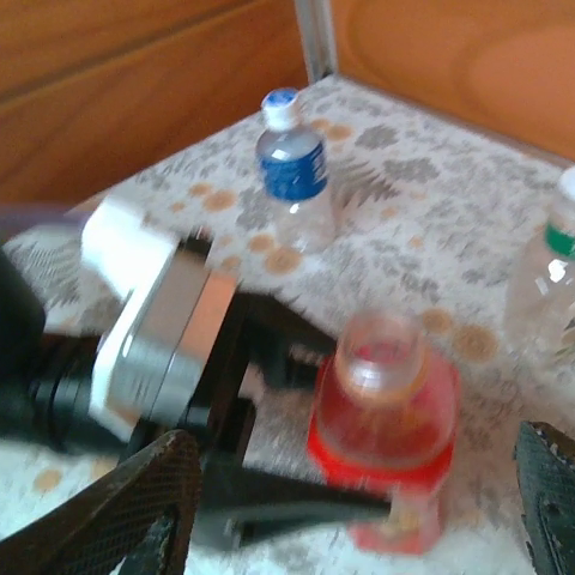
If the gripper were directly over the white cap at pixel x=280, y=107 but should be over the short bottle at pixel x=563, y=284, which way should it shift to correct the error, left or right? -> Right.
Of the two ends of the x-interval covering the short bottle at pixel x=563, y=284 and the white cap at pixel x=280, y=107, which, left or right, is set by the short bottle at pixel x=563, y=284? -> Right.
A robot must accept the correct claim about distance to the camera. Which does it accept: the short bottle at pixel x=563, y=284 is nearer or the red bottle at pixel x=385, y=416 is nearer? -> The red bottle is nearer.
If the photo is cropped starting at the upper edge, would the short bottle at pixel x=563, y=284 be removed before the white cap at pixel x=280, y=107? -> No.
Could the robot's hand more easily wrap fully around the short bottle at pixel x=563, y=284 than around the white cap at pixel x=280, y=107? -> No.
